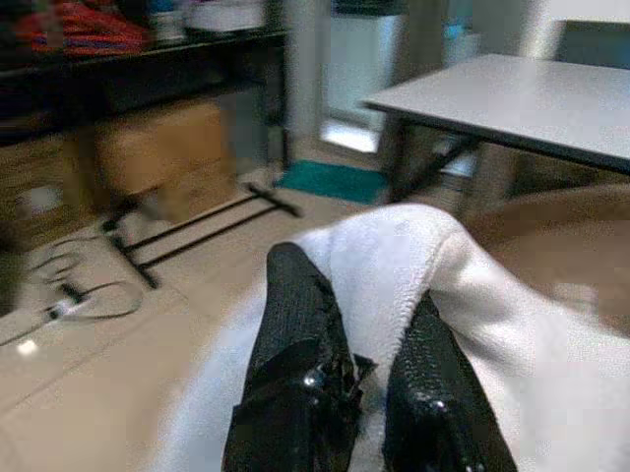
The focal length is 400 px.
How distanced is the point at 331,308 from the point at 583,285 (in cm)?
43.9

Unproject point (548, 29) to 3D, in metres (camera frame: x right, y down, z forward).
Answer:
(0.572, -0.496, 0.981)

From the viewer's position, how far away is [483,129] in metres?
0.592

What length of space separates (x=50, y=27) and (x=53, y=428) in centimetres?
95.9

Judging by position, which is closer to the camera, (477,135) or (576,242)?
(576,242)

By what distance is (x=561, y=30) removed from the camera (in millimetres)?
967

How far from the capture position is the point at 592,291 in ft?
1.335

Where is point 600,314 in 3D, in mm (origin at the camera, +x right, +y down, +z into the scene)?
(289, 84, 404)

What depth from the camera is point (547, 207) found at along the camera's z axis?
45.2cm

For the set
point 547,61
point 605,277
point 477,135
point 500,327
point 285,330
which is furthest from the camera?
point 547,61

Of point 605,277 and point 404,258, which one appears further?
point 605,277

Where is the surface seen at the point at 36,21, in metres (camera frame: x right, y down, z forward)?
(-0.700, -0.529, 1.006)

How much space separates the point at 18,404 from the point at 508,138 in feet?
3.958

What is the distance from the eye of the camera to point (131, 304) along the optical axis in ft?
4.031

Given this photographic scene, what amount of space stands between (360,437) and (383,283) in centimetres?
2.5

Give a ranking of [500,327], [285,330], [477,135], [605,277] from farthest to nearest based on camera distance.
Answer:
[477,135]
[605,277]
[500,327]
[285,330]

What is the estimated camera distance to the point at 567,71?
87.7 cm

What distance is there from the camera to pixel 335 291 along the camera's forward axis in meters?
0.075

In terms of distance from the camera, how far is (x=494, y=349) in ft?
0.314

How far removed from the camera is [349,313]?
0.232 feet

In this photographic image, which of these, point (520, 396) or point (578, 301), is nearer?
point (520, 396)

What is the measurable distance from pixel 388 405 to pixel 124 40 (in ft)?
3.873
